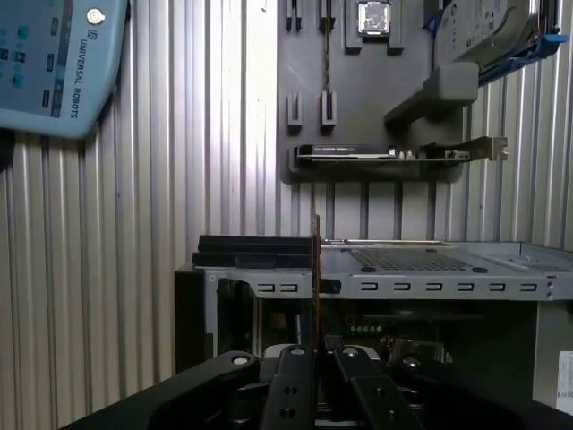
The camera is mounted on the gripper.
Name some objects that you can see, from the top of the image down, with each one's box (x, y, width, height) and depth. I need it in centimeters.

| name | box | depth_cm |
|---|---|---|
| hard drive | [434, 0, 108, 69] | 29.9 |
| CPU chip | [358, 1, 32, 36] | 37.2 |

